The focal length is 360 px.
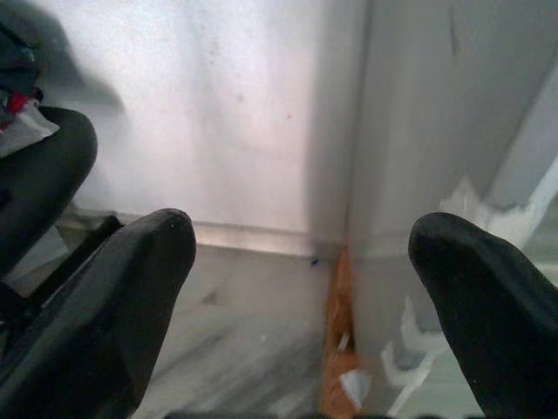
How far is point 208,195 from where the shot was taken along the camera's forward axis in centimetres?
84.3

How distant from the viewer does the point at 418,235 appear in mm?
100

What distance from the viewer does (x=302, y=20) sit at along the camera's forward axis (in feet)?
1.722

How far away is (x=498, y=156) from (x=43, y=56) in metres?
0.754

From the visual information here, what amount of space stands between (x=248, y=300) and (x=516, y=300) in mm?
839

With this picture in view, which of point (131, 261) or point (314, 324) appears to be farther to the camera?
point (314, 324)

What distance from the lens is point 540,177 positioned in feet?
0.456

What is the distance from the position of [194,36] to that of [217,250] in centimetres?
55.4

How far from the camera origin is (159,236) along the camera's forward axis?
78mm

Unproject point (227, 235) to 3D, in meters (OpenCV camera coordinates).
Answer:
(-0.145, 0.065, 0.936)

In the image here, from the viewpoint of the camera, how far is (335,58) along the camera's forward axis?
0.556 m

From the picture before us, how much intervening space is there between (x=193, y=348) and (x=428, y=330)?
2.157 ft

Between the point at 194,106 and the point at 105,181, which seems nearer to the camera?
the point at 194,106

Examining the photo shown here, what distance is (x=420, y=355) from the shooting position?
29.5 cm

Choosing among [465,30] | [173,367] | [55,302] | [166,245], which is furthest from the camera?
[173,367]

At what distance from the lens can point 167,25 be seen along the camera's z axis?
0.568m

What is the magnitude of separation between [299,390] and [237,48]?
2.187 feet

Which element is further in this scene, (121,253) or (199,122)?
(199,122)

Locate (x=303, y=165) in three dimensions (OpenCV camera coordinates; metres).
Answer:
(0.045, -0.092, 0.730)

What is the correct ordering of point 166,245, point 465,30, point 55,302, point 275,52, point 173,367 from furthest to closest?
point 173,367 > point 275,52 > point 465,30 > point 166,245 > point 55,302

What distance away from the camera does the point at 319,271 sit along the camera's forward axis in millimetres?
910

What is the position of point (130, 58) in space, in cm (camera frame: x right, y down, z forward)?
(-26.7, -26.8, 61.9)
